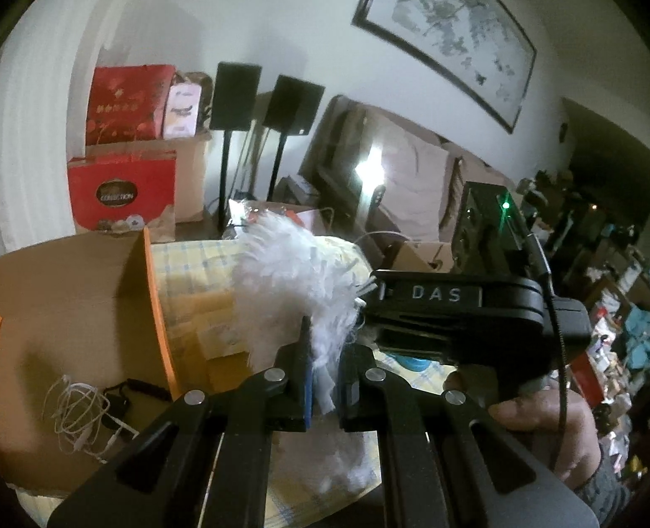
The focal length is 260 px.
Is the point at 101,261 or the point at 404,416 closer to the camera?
the point at 404,416

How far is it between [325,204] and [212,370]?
34.03 inches

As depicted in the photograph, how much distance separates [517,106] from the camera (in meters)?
1.419

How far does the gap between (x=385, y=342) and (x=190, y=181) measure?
28.21 inches

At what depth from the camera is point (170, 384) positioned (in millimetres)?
121

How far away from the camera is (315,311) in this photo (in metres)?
0.122

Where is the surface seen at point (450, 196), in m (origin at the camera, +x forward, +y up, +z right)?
(1.325, 0.385, 0.720)

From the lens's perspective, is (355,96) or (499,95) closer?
(355,96)

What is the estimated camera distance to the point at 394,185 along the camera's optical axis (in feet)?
3.328

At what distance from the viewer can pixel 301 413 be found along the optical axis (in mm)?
68

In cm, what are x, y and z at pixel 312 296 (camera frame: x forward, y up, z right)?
(12.7, -1.6, -0.6)

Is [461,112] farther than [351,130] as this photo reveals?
Yes

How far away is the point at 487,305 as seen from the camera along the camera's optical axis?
90 mm

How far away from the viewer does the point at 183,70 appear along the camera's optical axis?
0.670 m

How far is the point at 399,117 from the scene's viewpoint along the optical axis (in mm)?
1053

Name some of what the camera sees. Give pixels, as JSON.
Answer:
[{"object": "open cardboard box", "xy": [75, 291]}]

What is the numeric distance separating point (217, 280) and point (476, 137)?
1926 millimetres

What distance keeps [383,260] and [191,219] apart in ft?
1.919
